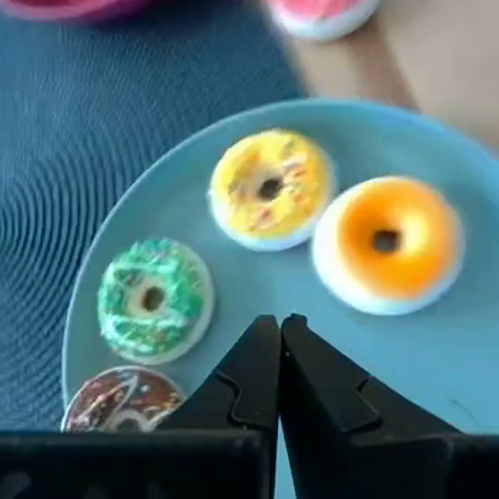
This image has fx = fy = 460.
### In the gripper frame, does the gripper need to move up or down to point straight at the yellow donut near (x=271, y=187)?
up

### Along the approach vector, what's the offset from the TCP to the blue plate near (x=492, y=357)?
1.5 in

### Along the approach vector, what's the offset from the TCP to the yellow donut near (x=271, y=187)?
3.2 in

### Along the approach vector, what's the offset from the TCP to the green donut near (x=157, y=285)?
3.0 in

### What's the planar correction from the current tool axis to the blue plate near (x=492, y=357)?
right: 3.0 in, then down: 1.1 in

